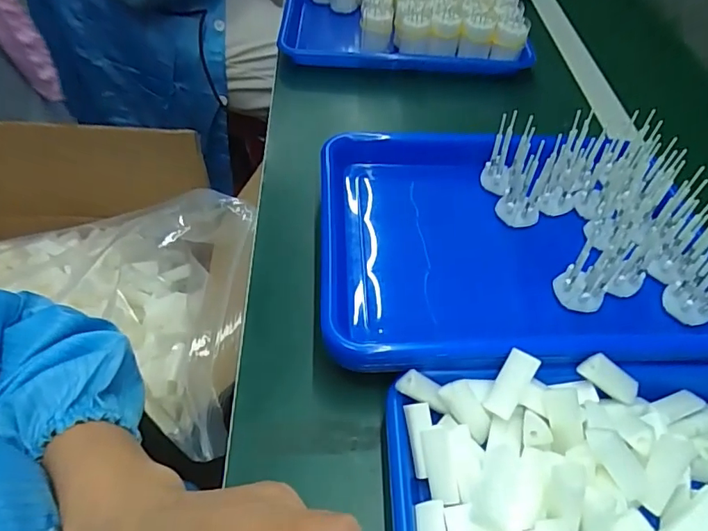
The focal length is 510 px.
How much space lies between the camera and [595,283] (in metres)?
0.388

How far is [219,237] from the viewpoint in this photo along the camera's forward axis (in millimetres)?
647

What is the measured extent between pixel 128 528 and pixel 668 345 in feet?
1.174

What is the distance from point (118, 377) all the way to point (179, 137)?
41.5 cm

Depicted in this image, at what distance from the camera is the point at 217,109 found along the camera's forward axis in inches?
43.58

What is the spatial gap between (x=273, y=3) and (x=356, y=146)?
78.7cm

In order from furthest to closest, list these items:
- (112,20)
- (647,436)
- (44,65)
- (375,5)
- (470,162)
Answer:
(112,20) > (44,65) > (375,5) > (470,162) > (647,436)

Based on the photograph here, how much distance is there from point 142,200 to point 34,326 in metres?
0.471

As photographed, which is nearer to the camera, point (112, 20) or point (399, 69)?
point (399, 69)

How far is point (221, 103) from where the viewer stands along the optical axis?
1.094 metres

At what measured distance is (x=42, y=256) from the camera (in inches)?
26.49

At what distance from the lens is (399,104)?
649 mm

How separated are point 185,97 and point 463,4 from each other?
664mm

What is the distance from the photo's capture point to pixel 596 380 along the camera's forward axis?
34.8 cm

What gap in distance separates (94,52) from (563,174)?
98.7 cm

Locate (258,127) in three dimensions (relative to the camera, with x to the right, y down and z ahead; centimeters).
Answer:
(-21.2, -31.1, 116.3)

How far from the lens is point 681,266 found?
41.1cm

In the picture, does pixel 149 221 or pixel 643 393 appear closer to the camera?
pixel 643 393

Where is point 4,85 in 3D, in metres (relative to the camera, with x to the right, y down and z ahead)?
(-0.590, -0.305, 0.900)

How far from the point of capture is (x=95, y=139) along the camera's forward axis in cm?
67.3

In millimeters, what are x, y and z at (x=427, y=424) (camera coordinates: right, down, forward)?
(49, 103, 327)

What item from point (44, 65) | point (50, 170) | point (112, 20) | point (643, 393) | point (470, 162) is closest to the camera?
point (643, 393)

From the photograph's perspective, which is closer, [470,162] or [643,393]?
[643,393]
